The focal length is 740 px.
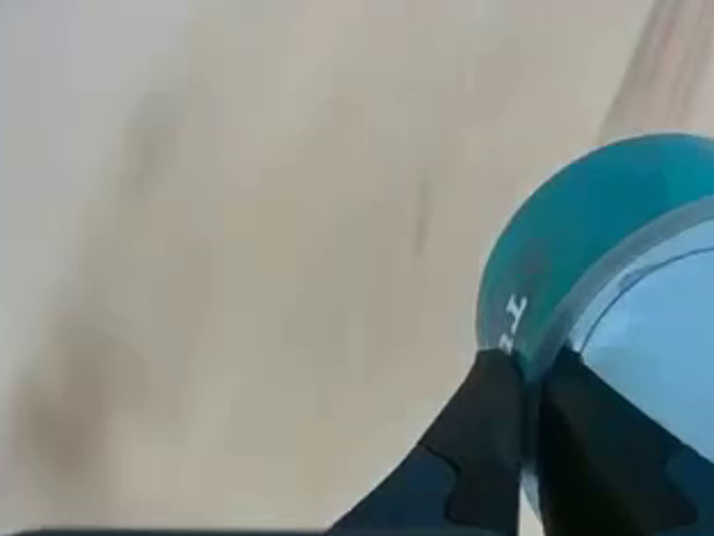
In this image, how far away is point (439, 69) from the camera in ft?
0.795

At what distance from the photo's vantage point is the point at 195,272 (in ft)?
0.753

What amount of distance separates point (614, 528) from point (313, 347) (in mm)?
181

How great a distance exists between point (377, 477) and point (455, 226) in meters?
0.088

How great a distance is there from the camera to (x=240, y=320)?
0.234 meters

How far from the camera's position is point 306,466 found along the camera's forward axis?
0.243m

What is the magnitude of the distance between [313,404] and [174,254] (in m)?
0.064

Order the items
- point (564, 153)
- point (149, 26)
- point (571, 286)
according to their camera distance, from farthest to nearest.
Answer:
point (564, 153), point (149, 26), point (571, 286)

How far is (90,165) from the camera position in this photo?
22.0cm

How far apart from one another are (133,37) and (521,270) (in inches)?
6.11

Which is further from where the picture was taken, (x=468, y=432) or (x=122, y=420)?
(x=122, y=420)

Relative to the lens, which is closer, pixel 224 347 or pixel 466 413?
pixel 466 413

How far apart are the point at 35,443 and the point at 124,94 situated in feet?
0.337

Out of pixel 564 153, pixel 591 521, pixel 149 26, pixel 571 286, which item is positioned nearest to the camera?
pixel 591 521

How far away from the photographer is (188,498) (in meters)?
0.235

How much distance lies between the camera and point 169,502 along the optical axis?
0.233 meters

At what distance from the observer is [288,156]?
0.233m

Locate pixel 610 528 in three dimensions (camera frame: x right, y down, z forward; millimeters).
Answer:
(22, 23, 63)

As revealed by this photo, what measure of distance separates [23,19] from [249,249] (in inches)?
3.46

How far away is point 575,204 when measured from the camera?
0.110 m

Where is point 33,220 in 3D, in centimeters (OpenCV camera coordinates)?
(-8.9, -1.3, 21.8)

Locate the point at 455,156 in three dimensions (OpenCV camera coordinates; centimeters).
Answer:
(3.3, -3.8, 24.6)

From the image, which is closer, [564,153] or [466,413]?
[466,413]
